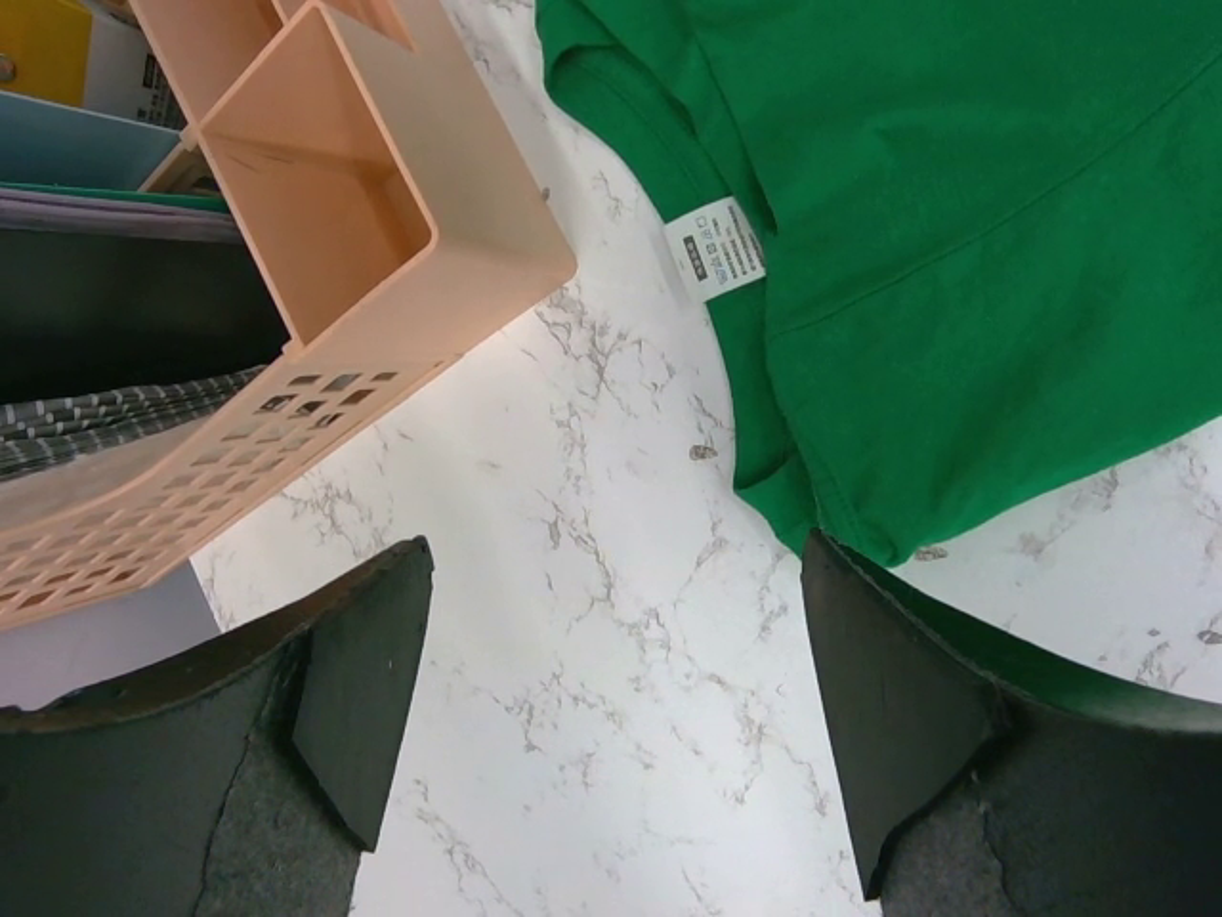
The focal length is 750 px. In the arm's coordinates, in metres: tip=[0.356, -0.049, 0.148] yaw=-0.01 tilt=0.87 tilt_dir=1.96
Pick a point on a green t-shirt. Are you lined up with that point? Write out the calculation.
Green t-shirt: at (978, 182)
Going straight down, the gripper lands at: (765, 484)
Gap right in the image ~ 0.063 m
Gap up in the image ~ 0.094 m
Image right, in the arm's axes = (cos(yaw), sin(yaw)) = (cos(-0.01), sin(-0.01)) = (1.000, -0.010)
Image up, in the arm's axes = (-sin(yaw), cos(yaw)) = (0.010, 1.000)
Move = gap right * image right + gap up * image up = 0.063 * (1.000, -0.010) + 0.094 * (0.010, 1.000) = (0.064, 0.093) m
New position = tip + move = (0.356, -0.049) + (0.064, 0.093) = (0.420, 0.044) m
Length of the move = sqrt(0.064**2 + 0.093**2) = 0.113 m
Lined up (within 0.02 m)? 0.113 >= 0.02, so no
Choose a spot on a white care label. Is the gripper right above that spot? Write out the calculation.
White care label: at (715, 247)
Going straight down, the gripper lands at: (765, 484)
Gap right in the image ~ -0.018 m
Gap up in the image ~ 0.081 m
Image right, in the arm's axes = (cos(yaw), sin(yaw)) = (cos(-0.01), sin(-0.01)) = (1.000, -0.010)
Image up, in the arm's axes = (-sin(yaw), cos(yaw)) = (0.010, 1.000)
Move = gap right * image right + gap up * image up = -0.018 * (1.000, -0.010) + 0.081 * (0.010, 1.000) = (-0.017, 0.081) m
New position = tip + move = (0.356, -0.049) + (-0.017, 0.081) = (0.339, 0.032) m
Length of the move = sqrt((-0.017)**2 + 0.081**2) = 0.083 m
Lined up (within 0.02 m)? 0.083 >= 0.02, so no
